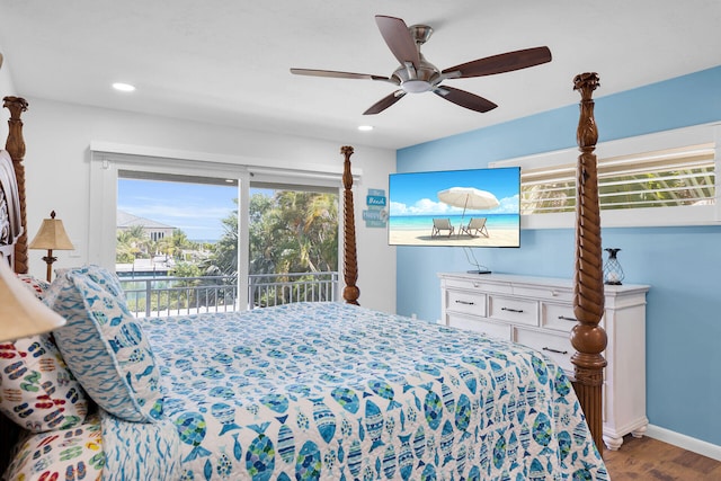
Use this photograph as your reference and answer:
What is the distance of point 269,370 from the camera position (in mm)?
1607

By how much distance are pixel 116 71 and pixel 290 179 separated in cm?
205

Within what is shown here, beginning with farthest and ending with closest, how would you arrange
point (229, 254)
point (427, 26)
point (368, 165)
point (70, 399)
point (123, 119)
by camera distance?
point (368, 165) > point (229, 254) > point (123, 119) > point (427, 26) > point (70, 399)

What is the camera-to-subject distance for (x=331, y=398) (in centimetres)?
134

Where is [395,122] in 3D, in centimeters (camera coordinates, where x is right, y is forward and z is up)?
(34, 413, 112)

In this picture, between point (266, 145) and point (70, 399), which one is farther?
point (266, 145)

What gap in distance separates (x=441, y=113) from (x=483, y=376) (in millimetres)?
2765

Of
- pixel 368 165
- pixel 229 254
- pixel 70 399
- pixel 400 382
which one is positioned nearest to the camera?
pixel 70 399

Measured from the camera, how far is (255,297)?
4.86m

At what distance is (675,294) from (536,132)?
1706mm

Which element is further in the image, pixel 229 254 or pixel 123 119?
pixel 229 254

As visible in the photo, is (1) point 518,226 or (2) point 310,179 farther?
(2) point 310,179

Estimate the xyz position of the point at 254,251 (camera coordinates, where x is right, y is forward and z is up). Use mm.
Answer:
(-1115, 4566, -118)

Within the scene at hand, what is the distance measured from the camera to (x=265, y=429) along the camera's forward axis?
1.19m

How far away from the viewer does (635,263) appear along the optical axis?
3191mm

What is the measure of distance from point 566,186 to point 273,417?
332 cm

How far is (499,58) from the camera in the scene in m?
2.06

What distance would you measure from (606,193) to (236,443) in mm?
3300

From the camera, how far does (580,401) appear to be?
1.82 m

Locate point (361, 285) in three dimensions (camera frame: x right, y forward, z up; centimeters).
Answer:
(1, 512, -53)

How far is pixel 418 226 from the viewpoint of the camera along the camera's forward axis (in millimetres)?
4340

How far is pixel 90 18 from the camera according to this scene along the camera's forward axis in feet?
7.23

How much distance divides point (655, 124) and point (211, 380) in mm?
3318
